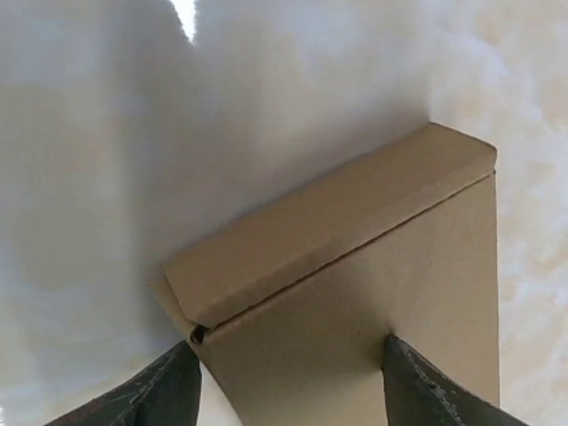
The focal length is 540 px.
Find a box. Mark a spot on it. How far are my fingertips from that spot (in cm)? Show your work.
Where the fingertips would meet: at (292, 348), depth ≈ 14.9 cm
Box: at (288, 299), depth ≈ 12.4 cm
Forward = object depth − fingertip depth = 12.4 − 14.9 = -2.5 cm
Right of the fingertips ≈ 0.0 cm
Down from the fingertips ≈ -1.5 cm
Total distance = √(forward² + right² + down²) = √((-2.5)² + 0.0² + (-1.5)²) = 2.9 cm
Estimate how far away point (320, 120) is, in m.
0.132
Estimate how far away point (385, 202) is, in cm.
12.6
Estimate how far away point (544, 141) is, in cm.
17.1
